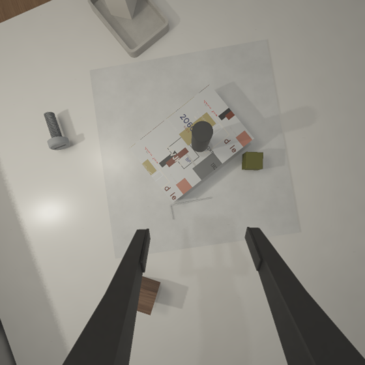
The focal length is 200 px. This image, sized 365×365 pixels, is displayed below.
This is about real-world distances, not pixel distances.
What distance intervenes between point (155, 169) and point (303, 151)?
29.9cm

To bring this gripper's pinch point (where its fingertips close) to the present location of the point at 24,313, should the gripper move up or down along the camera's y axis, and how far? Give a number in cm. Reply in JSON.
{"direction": "down", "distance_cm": 23.9}

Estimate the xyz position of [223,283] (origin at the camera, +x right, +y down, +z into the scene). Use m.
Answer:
(0.082, 0.204, 0.394)

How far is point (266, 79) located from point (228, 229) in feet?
1.034

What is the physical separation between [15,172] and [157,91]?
34.8cm

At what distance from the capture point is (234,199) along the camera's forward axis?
396 mm

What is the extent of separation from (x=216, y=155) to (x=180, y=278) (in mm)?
258

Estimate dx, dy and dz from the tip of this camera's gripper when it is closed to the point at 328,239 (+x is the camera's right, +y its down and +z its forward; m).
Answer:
(0.281, 0.078, 0.255)

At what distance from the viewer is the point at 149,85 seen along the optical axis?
41.0cm

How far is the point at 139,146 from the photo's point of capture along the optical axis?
0.372 m

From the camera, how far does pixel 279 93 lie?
15.83 inches

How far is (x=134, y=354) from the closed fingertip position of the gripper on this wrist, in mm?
423

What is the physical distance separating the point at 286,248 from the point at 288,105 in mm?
291

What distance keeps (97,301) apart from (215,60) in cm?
55.6

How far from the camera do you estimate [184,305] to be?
396 millimetres

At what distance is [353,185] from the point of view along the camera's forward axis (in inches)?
15.38

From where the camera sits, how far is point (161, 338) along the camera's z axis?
39.5 cm

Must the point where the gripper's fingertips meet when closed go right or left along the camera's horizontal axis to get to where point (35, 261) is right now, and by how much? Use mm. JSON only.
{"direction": "left", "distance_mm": 319}

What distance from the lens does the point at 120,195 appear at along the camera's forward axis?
0.405 meters

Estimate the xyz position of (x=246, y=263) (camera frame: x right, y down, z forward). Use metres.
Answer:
(0.129, 0.162, 0.394)

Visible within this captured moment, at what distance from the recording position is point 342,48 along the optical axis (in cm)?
40.0

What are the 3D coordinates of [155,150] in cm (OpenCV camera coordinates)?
(-5.1, -6.1, 37.1)
